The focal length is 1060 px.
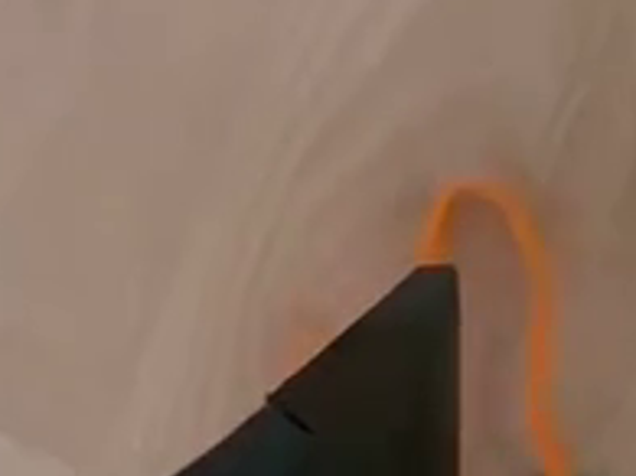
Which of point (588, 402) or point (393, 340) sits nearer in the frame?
point (393, 340)

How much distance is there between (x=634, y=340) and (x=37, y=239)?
9.8cm

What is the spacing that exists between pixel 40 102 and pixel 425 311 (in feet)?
0.330

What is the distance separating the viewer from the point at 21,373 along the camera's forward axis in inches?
7.26

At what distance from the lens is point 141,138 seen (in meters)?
0.172

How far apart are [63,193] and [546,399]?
0.085m

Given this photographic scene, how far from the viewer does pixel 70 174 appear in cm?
17.6

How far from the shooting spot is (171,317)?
178 mm

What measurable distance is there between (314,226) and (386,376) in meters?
0.093

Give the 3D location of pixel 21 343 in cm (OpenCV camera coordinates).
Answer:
(-4.8, 1.7, 18.3)

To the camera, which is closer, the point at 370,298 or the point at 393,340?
the point at 393,340

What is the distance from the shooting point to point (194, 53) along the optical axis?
0.168 meters

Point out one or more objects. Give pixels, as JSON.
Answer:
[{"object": "orange band", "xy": [507, 242]}]

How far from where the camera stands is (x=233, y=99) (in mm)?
169

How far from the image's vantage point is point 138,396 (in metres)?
0.182

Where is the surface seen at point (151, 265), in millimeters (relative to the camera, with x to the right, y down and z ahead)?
(-26, 4, 177)

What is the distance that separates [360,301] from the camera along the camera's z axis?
17.2 centimetres
